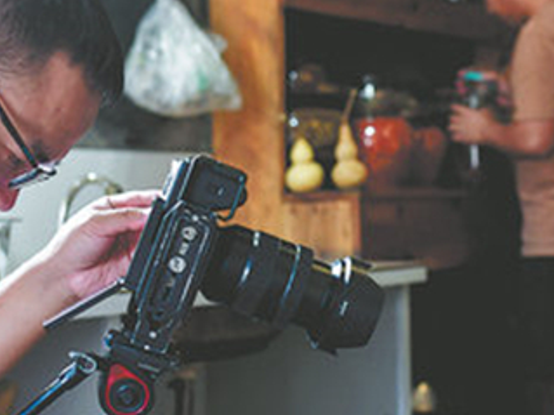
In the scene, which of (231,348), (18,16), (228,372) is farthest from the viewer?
(228,372)

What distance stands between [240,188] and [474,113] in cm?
242

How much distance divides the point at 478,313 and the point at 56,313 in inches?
103

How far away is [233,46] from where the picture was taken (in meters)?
3.39

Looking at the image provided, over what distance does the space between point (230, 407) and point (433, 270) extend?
76 cm

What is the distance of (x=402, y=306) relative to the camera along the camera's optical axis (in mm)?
3142

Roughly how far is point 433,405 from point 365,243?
0.82m

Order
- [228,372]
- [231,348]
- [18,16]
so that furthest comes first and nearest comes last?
[228,372] > [231,348] > [18,16]

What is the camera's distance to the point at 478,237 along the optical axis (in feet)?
12.6

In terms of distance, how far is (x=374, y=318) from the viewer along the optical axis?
1396 millimetres

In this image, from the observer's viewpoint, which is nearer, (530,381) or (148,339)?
(148,339)

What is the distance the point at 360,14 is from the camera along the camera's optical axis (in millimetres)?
3542

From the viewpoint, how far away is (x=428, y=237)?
359cm

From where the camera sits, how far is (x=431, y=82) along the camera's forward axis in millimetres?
4244

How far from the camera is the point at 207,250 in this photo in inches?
51.6

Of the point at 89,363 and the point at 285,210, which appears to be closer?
the point at 89,363

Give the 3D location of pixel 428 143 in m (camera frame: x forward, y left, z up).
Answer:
(3.66, -0.44, 0.19)

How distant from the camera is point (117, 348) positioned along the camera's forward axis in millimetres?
1311

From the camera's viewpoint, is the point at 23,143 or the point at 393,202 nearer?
the point at 23,143

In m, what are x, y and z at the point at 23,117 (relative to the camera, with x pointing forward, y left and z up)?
(1.32, 0.25, 0.09)

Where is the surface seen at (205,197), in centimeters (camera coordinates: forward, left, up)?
(131, 7, 1)

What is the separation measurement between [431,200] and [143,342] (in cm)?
239

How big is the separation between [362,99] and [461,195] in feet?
1.44
